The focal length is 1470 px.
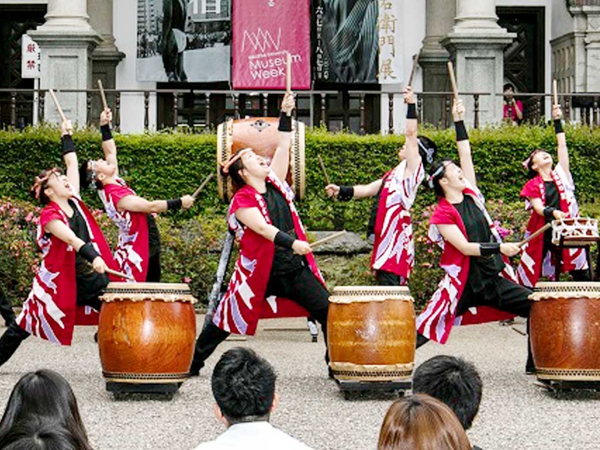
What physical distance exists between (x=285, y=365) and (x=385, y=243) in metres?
1.21

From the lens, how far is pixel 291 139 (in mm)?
11297

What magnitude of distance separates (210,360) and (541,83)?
11.1 metres

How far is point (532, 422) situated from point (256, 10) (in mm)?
12341

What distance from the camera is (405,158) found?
10.9m

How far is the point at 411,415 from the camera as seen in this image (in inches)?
174

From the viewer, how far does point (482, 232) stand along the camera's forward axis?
10.0 m

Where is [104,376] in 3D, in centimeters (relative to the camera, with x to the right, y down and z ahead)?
(-121, 94, 913)

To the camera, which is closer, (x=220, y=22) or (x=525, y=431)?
(x=525, y=431)

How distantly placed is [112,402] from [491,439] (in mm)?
2498

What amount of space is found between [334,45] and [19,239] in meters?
6.91

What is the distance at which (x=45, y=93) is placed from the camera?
18.0 metres

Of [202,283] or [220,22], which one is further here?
[220,22]

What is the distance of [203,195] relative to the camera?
632 inches

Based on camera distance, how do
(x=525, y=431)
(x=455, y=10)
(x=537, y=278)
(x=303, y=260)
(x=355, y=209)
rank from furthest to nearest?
(x=455, y=10)
(x=355, y=209)
(x=537, y=278)
(x=303, y=260)
(x=525, y=431)

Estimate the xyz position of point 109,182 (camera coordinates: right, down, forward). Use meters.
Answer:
(-1.48, -0.33, 11.43)

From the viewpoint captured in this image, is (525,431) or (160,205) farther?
(160,205)

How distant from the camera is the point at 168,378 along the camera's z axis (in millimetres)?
9070

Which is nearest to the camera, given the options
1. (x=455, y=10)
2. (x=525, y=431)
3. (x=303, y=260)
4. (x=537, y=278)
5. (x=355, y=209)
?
(x=525, y=431)

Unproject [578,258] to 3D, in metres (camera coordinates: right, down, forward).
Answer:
(2.46, 0.30, 13.02)

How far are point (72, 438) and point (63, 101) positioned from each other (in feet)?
44.9

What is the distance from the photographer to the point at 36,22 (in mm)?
21562

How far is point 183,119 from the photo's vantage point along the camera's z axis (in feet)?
67.0
